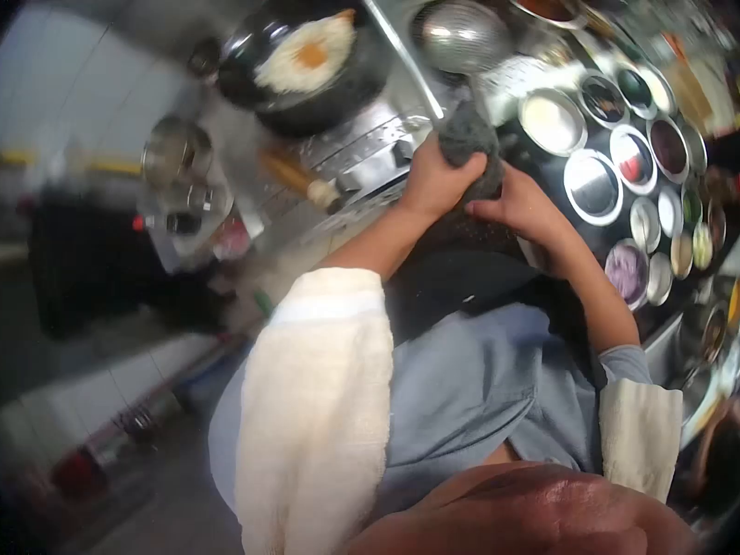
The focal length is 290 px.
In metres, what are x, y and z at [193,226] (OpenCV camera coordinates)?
(-0.614, -0.168, 0.837)

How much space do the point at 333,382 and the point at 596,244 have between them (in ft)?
2.529

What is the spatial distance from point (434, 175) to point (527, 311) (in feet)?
0.587

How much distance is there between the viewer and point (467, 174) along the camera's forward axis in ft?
0.974

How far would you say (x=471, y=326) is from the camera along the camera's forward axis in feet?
0.777

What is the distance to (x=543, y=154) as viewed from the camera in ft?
2.478

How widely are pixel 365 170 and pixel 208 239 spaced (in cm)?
61.7

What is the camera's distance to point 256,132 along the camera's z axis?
2.381 feet

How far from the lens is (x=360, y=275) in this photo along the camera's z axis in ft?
0.755

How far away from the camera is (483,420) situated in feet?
0.522

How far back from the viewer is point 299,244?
0.883 m

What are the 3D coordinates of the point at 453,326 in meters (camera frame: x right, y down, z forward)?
(0.071, 0.042, 0.235)

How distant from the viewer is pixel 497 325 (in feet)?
0.776

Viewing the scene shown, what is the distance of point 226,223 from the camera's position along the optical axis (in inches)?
32.77

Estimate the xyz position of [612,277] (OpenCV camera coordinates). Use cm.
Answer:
(54.6, 0.8, 46.8)
